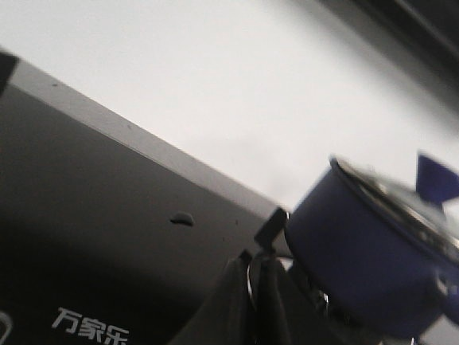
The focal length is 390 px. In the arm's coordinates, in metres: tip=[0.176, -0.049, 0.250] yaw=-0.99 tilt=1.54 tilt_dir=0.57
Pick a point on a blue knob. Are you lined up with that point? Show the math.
Blue knob: at (437, 179)
Spot straight below the gripper: below the picture
Error right in the picture: about 0.160 m
Error up in the picture: about 0.209 m
Picture right, in the arm's axes = (cos(yaw), sin(yaw)) = (cos(-0.99), sin(-0.99)) = (0.549, -0.836)
Picture up, in the arm's axes = (-sin(yaw), cos(yaw)) = (0.836, 0.549)
Move = error right * picture right + error up * picture up = 0.160 * (0.549, -0.836) + 0.209 * (0.836, 0.549) = (0.263, -0.019) m
New position = tip + move = (0.176, -0.049) + (0.263, -0.019) = (0.439, -0.068) m
Length of the move = sqrt(0.263^2 + (-0.019)^2) = 0.264 m
Lined up (within 0.02 m)? 0.264 >= 0.02, so no
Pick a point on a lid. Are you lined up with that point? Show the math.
Lid: at (413, 212)
Spot straight below the gripper: below the picture
Error right in the picture: about 0.130 m
Error up in the picture: about 0.158 m
Picture right, in the arm's axes = (cos(yaw), sin(yaw)) = (cos(-0.99), sin(-0.99)) = (0.549, -0.836)
Picture up, in the arm's axes = (-sin(yaw), cos(yaw)) = (0.836, 0.549)
Move = error right * picture right + error up * picture up = 0.130 * (0.549, -0.836) + 0.158 * (0.836, 0.549) = (0.203, -0.022) m
New position = tip + move = (0.176, -0.049) + (0.203, -0.022) = (0.379, -0.071) m
Length of the move = sqrt(0.203^2 + (-0.022)^2) = 0.204 m
Lined up (within 0.02 m)? 0.204 >= 0.02, so no
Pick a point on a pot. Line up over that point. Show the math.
Pot: at (366, 256)
Spot straight below the gripper: below the picture
Error right in the picture: about 0.124 m
Error up in the picture: about 0.159 m
Picture right, in the arm's axes = (cos(yaw), sin(yaw)) = (cos(-0.99), sin(-0.99)) = (0.549, -0.836)
Picture up, in the arm's axes = (-sin(yaw), cos(yaw)) = (0.836, 0.549)
Move = error right * picture right + error up * picture up = 0.124 * (0.549, -0.836) + 0.159 * (0.836, 0.549) = (0.201, -0.016) m
New position = tip + move = (0.176, -0.049) + (0.201, -0.016) = (0.377, -0.065) m
Length of the move = sqrt(0.201^2 + (-0.016)^2) = 0.202 m
Lined up to begin with (within 0.02 m)? 0.202 >= 0.02, so no
